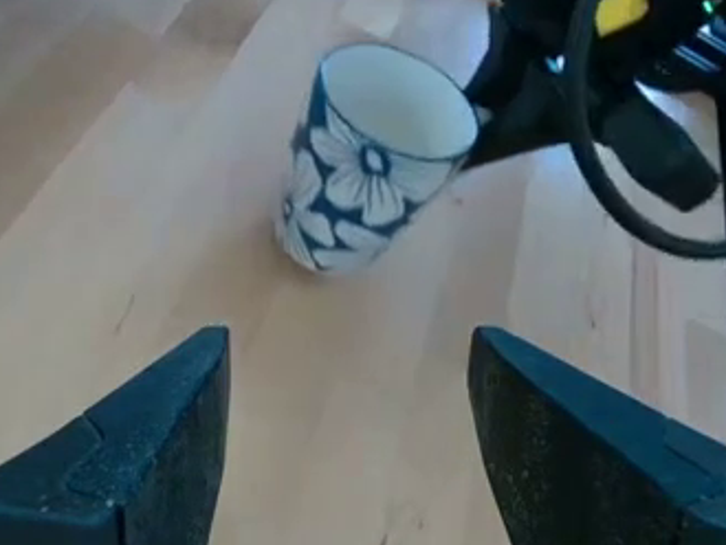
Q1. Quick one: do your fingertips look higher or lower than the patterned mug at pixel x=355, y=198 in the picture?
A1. Lower

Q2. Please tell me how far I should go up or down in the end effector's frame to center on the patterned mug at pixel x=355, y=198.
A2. 5.1 centimetres down

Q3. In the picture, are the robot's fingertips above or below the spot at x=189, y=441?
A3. Above

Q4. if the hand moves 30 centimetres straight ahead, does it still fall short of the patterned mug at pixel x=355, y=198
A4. Nope

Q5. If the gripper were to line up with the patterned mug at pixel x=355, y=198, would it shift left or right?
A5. Right

